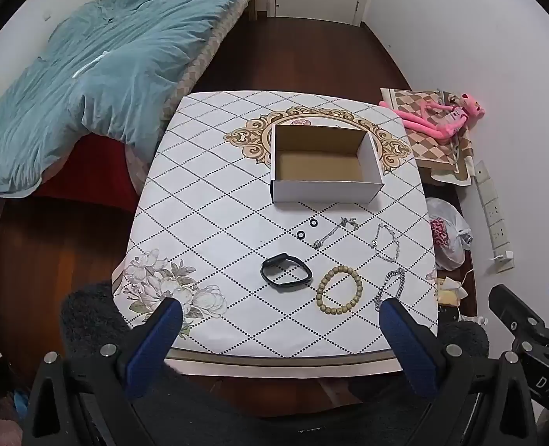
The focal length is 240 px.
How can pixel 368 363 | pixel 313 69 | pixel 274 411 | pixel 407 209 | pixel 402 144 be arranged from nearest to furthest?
pixel 368 363 → pixel 407 209 → pixel 402 144 → pixel 274 411 → pixel 313 69

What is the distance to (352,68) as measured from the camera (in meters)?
1.34

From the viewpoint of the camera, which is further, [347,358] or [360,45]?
[360,45]

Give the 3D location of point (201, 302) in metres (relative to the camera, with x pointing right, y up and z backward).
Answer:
(-0.114, -0.123, -0.345)

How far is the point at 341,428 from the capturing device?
25.4 centimetres

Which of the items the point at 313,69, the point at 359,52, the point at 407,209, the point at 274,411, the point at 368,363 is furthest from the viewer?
the point at 359,52

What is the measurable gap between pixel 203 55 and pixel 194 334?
819 mm

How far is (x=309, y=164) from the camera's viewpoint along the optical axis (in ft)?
1.46

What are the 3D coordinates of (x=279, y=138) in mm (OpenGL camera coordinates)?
(9, 158, -430)

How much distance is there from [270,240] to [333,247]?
0.10m

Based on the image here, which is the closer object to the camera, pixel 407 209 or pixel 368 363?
pixel 368 363

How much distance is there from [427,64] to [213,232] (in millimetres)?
1434

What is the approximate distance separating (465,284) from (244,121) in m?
1.01

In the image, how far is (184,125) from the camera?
487mm

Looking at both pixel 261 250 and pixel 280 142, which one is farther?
pixel 280 142

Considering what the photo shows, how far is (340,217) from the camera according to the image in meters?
0.40

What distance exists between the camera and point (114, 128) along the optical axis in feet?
1.29

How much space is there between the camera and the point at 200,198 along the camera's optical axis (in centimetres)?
41.4

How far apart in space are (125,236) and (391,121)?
3.267 feet

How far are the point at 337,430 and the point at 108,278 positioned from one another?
3.012 feet

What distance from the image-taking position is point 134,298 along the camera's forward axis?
341 mm

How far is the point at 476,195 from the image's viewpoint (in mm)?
718

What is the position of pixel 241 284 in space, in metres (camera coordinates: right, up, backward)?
(-0.052, -0.094, -0.359)
